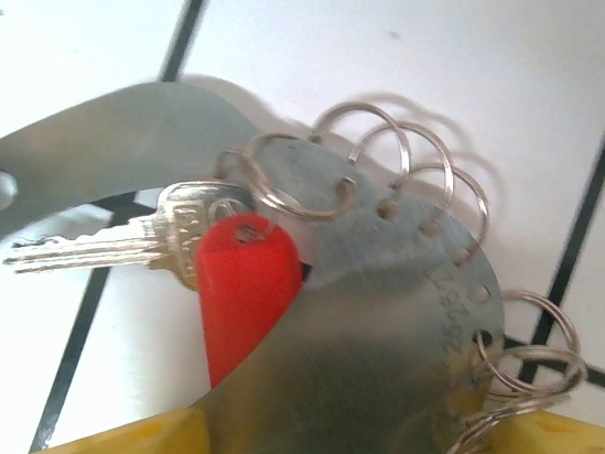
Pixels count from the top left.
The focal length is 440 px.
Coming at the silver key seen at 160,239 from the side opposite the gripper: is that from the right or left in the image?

Left.

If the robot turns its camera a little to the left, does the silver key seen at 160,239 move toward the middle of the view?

Yes.

